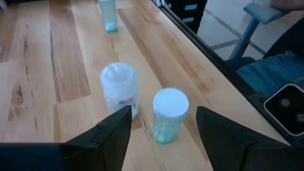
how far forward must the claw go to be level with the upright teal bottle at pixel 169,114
5 mm
